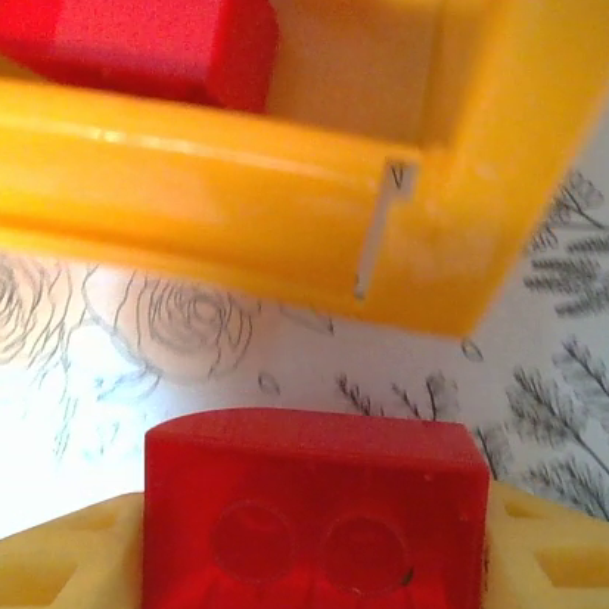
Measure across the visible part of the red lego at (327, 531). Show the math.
Real span ≈ 4.5 cm
Edge pixels: (145, 526), (483, 536)
Span in pixels = sqrt((483 - 145)^2 + (536 - 526)^2) = 338 px
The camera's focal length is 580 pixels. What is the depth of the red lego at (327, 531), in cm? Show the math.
Distance from the camera = focal length * real span / span in pixels = 580 * 4.5 / 338 = 7.7 cm
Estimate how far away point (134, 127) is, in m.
0.065
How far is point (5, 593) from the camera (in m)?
0.070
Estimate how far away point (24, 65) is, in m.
0.078
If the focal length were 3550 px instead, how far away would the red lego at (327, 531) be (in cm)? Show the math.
Distance from the camera = focal length * real span / span in pixels = 3550 * 4.5 / 338 = 47.3 cm
